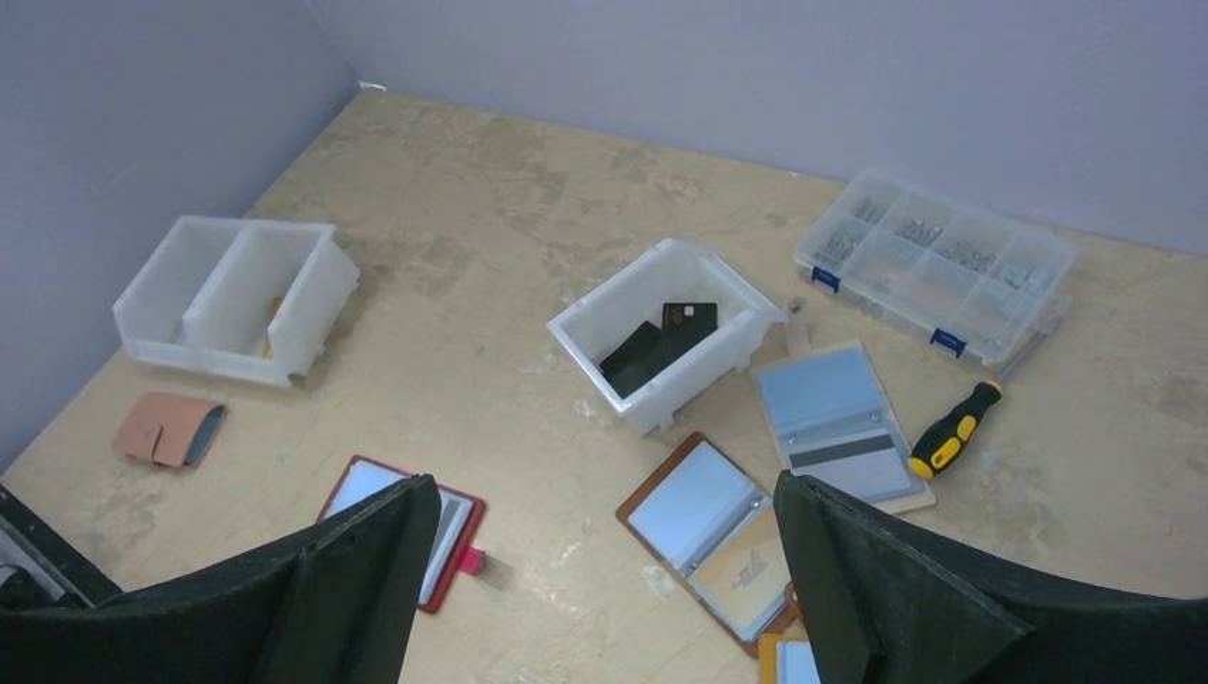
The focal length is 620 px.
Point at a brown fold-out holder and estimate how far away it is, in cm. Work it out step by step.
Location: (170, 426)
Opposite edges: (154, 464), (181, 396)
Size in pixels = √((181 − 154)² + (464 − 396)²) = 73 px
Actual size ≈ 7.7 cm
Distance = focal length × actual size / size in pixels = 620 × 7.7 / 73 = 65.4 cm
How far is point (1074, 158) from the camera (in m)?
0.527
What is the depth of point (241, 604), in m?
0.072
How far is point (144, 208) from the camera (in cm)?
78.7
